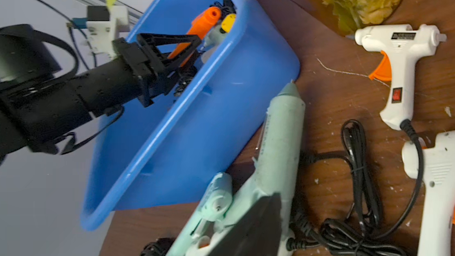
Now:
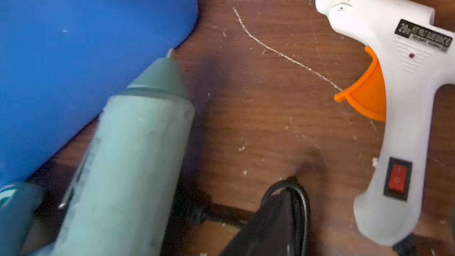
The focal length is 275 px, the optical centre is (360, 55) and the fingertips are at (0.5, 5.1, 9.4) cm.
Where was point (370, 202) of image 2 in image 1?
[387, 109]
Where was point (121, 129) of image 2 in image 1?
[278, 109]
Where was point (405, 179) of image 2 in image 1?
[399, 94]
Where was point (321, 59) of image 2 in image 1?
[363, 67]
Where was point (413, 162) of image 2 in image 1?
[403, 87]
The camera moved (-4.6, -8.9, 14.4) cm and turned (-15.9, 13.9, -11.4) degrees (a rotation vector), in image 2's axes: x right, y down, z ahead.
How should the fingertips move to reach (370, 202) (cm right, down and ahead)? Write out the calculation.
Match in image 1: (387, 109)
Lens distortion: small
With the camera's turn undone = (387, 109) rotated by (15.9, -13.9, 11.4) degrees = (316, 30)
Disparity in y = 30 - 202 = -172 px
Pixels from centre = 30 - 55 = -25 px
Depth = (focal length · move down - pixels from centre · move ahead) / disparity = (275 · (-8.9) - (-25) · 14.4) / (-172) = (-2447.5 - (-360)) / (-172) = -2087.5 / (-172) = 12.1 cm
Right of the camera ≈ 0.5 cm
Down from the camera ≈ 6.0 cm
Offset = (right, down, depth) - fingertips = (0.5, 6.0, 12.1) - (0.5, 5.1, 9.4) = (0.0, 0.9, 2.7) cm
Would the fingertips close on that exact spot? no
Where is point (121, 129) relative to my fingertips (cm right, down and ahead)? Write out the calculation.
Match in image 1: (278, 109)
Lens distortion: small
With the camera's turn undone = (278, 109) rotated by (15.9, -13.9, 11.4) degrees = (197, 8)
Disparity in y = 8 - 129 = -121 px
Pixels from centre = 8 - 55 = -47 px
Depth = (focal length · move down - pixels from centre · move ahead) / disparity = (275 · (-8.9) - (-47) · 14.4) / (-121) = (-2447.5 - (-676.8)) / (-121) = -1770.7 / (-121) = 14.6 cm
Right of the camera ≈ -12.8 cm
Down from the camera ≈ 3.7 cm
Offset = (right, down, depth) - fingertips = (-12.8, 3.7, 14.6) - (0.5, 5.1, 9.4) = (-13.3, -1.4, 5.2) cm
Would the fingertips close on that exact spot? no
